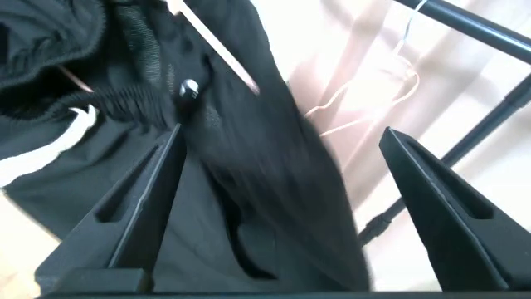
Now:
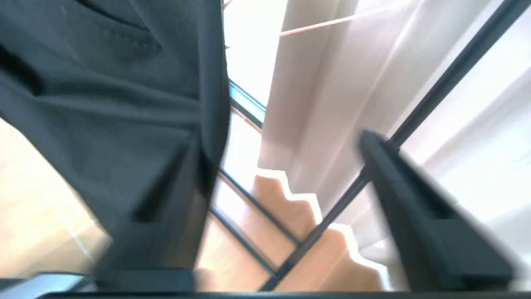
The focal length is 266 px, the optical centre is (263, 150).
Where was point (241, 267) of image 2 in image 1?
out of view
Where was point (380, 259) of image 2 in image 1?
out of view
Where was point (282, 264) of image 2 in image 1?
out of view
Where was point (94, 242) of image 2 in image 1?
out of view
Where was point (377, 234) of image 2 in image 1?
hidden
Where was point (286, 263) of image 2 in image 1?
out of view
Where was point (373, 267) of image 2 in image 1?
out of view
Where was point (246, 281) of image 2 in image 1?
out of view
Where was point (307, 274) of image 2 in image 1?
out of view
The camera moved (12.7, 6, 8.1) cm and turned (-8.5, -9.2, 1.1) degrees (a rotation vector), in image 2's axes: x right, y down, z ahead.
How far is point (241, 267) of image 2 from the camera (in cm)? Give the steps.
In image 1: out of view, so can't triangulate
Depth ≈ 103.5 cm
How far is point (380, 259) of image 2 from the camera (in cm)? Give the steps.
In image 1: out of view, so can't triangulate
Depth ≈ 104.7 cm
